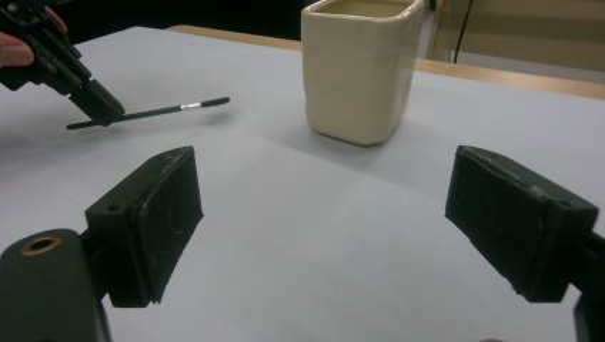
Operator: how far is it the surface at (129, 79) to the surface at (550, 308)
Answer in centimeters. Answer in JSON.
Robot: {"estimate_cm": 50.6}
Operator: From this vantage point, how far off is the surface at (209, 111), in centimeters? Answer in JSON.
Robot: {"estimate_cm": 34.9}
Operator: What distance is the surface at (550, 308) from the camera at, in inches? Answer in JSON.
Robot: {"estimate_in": 6.3}
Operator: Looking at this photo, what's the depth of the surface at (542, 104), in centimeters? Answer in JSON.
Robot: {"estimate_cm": 32.3}
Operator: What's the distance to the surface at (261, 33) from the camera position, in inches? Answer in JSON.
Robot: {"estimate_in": 58.2}
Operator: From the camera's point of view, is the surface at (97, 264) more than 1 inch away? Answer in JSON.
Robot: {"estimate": true}
